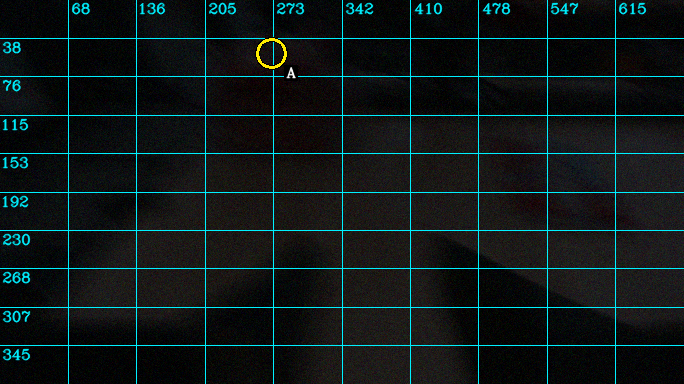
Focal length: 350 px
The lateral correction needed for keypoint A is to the left.
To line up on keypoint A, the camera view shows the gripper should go up.
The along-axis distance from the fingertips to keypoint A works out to 0.376 m.
